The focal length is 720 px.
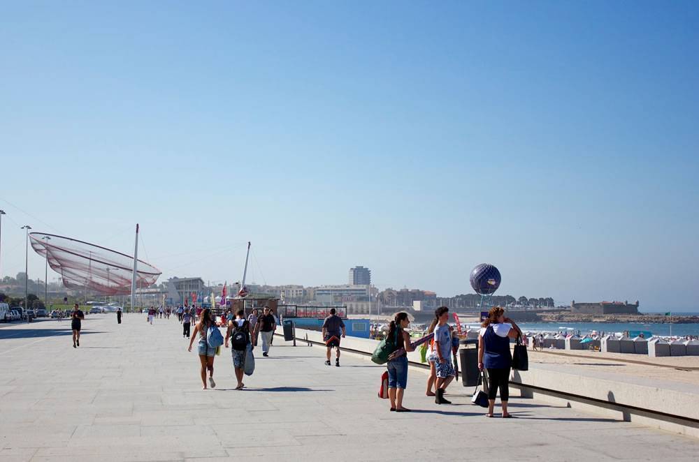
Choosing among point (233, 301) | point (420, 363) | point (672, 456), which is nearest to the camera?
point (672, 456)

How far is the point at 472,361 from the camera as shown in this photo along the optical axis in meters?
12.0

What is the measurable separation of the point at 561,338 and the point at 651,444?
190 feet

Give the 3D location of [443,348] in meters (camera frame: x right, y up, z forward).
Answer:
(1.46, -1.83, 11.14)

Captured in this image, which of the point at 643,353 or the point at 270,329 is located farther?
the point at 643,353

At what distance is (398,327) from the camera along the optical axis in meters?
10.4

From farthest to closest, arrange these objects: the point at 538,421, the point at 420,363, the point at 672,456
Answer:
the point at 420,363, the point at 538,421, the point at 672,456

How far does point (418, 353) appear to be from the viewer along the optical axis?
658 inches

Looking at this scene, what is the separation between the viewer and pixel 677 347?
152ft

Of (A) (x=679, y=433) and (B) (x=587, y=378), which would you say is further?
(B) (x=587, y=378)

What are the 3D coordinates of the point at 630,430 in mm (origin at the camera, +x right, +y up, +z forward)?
(3417, -2424, 8719)

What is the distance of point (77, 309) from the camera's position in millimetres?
27719

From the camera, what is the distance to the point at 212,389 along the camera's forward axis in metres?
13.1

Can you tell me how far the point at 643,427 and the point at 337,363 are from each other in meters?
10.0

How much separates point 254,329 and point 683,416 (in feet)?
51.2

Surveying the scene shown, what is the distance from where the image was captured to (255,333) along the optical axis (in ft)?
73.6

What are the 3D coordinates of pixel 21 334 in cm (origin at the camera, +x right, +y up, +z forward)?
(-1810, -573, 3959)

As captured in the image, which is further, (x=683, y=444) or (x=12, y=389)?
(x=12, y=389)

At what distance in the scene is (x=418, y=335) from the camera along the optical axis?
5325 cm

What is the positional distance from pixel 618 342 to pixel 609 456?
4583 cm

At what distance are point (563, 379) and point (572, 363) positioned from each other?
25.7 metres

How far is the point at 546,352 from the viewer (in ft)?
161

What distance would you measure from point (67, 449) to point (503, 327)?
5485 millimetres
